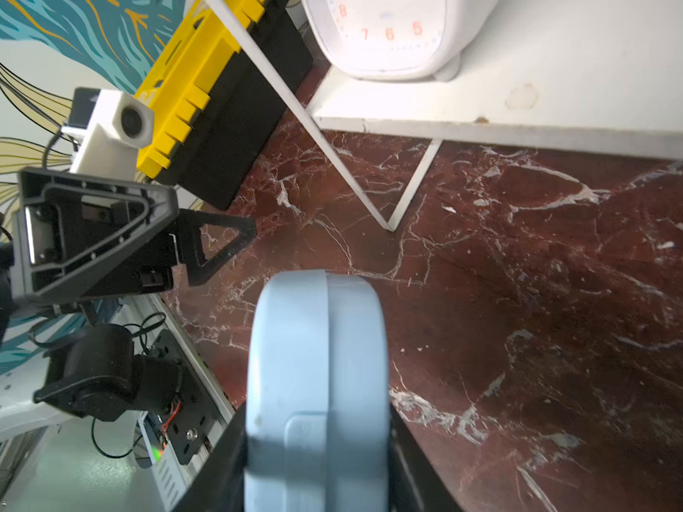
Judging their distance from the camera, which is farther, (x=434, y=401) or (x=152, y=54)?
(x=152, y=54)

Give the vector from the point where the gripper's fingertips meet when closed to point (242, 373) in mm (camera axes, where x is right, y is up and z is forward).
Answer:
(-116, -87, 256)

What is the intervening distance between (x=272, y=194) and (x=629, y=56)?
1.349 feet

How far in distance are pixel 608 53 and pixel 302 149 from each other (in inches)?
15.70

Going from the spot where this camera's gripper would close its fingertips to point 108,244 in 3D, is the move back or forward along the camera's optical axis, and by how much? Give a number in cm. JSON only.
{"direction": "forward", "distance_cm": 4.0}

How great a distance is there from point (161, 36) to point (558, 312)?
0.698 m

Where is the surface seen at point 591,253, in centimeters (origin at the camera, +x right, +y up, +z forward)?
(18.3, 0.2, 23.2)

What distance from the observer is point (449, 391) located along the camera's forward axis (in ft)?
0.790

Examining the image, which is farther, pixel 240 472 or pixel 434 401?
pixel 434 401

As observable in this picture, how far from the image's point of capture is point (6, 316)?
20.2 centimetres

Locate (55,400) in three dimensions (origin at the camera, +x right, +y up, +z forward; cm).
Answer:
(-28.7, -13.4, 26.2)

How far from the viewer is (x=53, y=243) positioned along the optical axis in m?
0.136

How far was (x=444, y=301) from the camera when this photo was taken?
269 mm

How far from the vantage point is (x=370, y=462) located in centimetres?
7.4

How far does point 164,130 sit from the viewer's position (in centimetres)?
38.4

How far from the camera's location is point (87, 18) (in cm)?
41.7

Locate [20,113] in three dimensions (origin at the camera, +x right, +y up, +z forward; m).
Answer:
(-0.497, 0.205, 0.393)

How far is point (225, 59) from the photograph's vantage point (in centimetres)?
41.6

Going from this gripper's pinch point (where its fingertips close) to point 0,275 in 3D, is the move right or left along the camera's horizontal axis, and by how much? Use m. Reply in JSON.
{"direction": "left", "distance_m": 0.236}

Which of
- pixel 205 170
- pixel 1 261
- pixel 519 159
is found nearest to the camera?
pixel 1 261

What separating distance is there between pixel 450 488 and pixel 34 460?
773 mm

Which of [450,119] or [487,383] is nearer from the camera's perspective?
[450,119]

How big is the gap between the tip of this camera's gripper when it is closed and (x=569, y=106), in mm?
135

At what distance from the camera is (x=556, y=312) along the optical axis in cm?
22.8

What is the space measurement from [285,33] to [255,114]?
0.135 metres

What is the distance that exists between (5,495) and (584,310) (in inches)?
38.94

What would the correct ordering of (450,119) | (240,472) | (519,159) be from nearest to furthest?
1. (240,472)
2. (450,119)
3. (519,159)
